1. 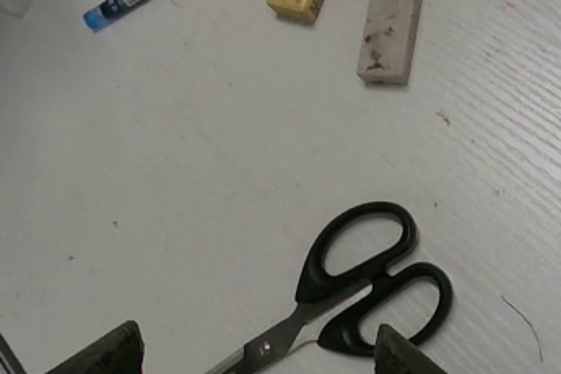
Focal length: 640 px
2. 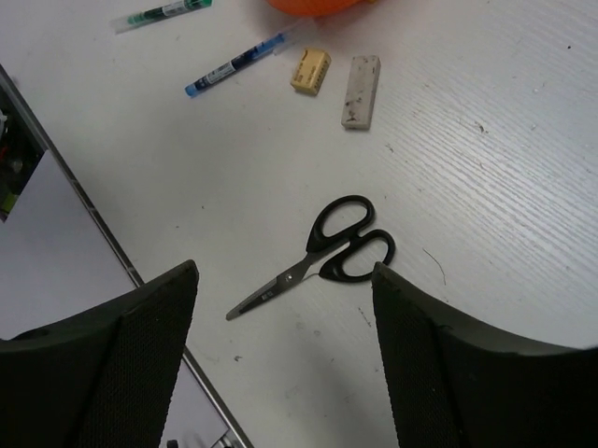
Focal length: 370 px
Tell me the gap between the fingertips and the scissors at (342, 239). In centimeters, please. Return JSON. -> {"answer_cm": 13.1}
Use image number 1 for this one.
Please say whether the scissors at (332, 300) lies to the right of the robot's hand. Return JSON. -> {"answer": true}
